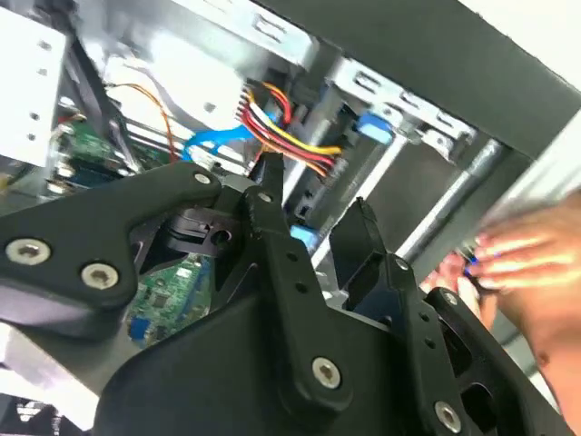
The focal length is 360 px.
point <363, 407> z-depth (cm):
6.7
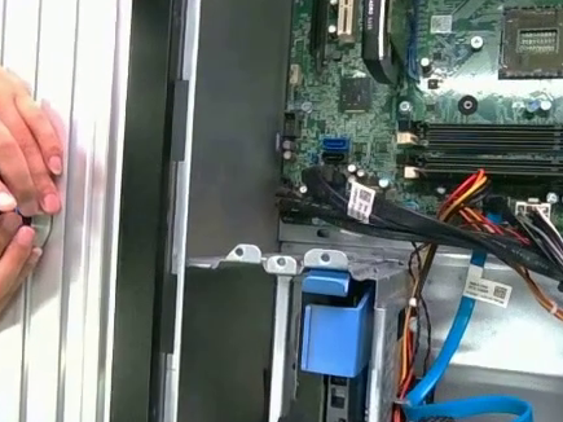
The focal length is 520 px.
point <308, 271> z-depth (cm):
19.7
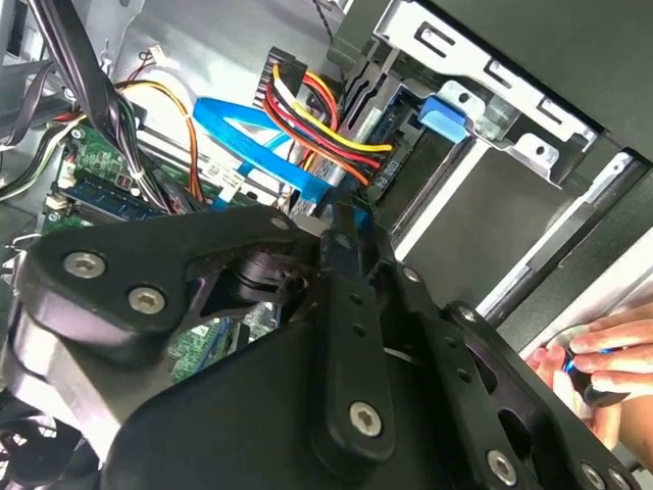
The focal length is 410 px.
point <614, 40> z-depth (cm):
11.5
